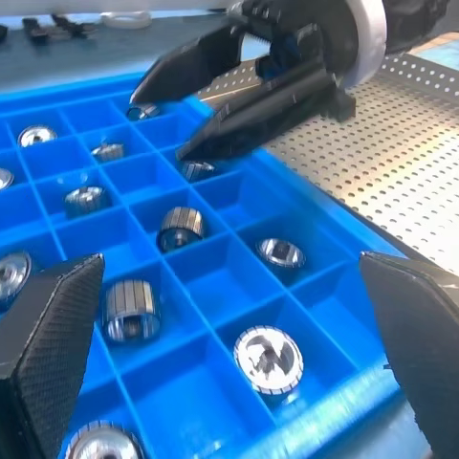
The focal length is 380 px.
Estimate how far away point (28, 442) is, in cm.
6.3
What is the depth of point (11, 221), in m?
0.277
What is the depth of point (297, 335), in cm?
22.2
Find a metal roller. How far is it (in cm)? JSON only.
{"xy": [131, 319], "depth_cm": 22.0}
